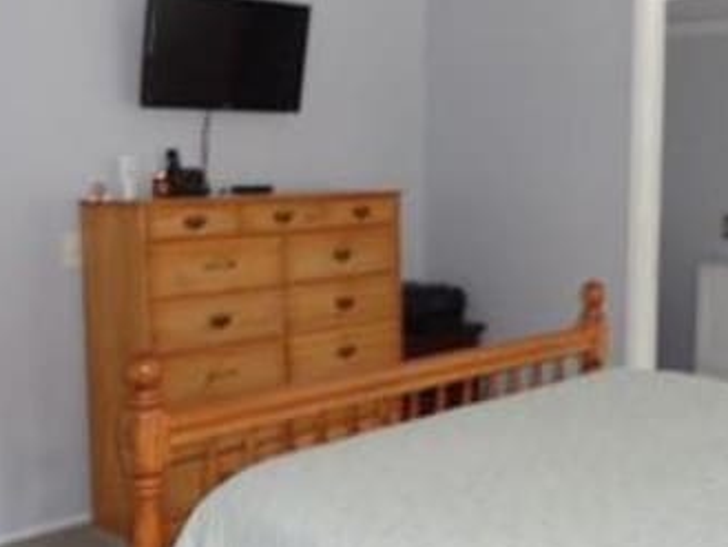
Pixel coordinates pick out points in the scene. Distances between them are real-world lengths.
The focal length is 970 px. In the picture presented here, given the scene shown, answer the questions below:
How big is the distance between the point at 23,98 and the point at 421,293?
1918 mm

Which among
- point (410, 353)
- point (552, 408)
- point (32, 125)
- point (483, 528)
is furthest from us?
point (410, 353)

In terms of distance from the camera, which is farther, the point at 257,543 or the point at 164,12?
the point at 164,12

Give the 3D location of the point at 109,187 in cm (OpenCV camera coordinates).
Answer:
(-94, -32, 358)

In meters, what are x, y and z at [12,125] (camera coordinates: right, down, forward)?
(-1.20, -0.51, 3.31)

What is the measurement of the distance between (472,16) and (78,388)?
7.81ft

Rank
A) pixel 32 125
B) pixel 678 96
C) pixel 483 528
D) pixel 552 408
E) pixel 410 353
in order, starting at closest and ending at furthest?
pixel 483 528, pixel 552 408, pixel 32 125, pixel 410 353, pixel 678 96

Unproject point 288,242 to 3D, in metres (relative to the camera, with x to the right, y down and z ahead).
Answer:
(-0.28, -0.12, 3.59)

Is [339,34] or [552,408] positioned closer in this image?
[552,408]

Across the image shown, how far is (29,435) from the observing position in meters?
3.47

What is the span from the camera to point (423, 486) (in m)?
1.83

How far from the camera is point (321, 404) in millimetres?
2246

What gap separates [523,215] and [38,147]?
82.3 inches

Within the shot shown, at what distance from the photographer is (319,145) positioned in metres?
4.26

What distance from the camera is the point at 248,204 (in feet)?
11.3

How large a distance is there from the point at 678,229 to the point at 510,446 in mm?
3777

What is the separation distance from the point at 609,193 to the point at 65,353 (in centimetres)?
224

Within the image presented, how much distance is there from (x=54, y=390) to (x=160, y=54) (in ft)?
4.16

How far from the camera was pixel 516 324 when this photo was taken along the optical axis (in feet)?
14.6

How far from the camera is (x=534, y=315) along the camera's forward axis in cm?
436

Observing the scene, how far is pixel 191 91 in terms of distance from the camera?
361 cm

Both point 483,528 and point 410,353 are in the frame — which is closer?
point 483,528

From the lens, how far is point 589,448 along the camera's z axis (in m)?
2.07
